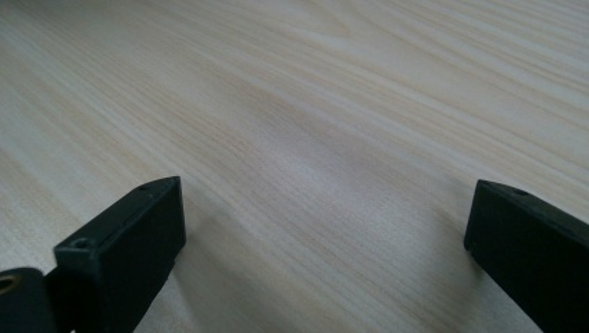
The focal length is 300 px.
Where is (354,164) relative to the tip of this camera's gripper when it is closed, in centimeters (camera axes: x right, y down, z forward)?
(1.4, -0.7, 0.1)

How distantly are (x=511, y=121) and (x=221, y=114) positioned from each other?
0.118 m

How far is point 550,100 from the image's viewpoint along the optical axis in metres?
0.126

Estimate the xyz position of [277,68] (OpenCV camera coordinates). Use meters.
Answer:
(-0.008, -0.044, 0.134)

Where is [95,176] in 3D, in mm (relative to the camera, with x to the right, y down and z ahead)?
(-74, 4, 111)

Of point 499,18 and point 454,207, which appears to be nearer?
point 454,207

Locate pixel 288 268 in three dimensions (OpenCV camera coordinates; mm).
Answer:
(-2, 33, 97)

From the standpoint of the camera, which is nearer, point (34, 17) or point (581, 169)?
point (581, 169)

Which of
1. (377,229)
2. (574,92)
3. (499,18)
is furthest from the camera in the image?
(499,18)

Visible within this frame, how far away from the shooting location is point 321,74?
13.3 centimetres

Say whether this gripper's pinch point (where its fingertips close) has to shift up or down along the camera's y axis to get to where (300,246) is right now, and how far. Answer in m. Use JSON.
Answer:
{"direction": "down", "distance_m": 0.020}

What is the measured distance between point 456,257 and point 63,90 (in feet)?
0.551

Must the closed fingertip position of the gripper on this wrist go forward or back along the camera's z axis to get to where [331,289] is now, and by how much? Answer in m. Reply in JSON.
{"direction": "back", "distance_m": 0.018}

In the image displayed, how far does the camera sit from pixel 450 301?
92mm

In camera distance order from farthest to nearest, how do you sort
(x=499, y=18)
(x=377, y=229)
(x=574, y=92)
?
1. (x=499, y=18)
2. (x=574, y=92)
3. (x=377, y=229)

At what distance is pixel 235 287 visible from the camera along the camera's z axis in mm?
94

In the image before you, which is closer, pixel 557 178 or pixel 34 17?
pixel 557 178

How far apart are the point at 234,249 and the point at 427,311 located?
0.063 metres

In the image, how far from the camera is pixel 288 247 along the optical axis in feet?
0.327

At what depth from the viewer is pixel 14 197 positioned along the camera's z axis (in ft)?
0.353

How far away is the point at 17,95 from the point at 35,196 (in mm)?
53

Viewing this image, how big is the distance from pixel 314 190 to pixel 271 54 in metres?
0.069

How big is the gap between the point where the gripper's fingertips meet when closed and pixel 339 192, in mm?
9

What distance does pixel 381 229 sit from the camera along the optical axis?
0.102 m

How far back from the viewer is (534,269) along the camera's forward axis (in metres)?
0.064

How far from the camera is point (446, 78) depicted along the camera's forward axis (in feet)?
0.433

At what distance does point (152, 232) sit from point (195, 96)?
0.246 feet
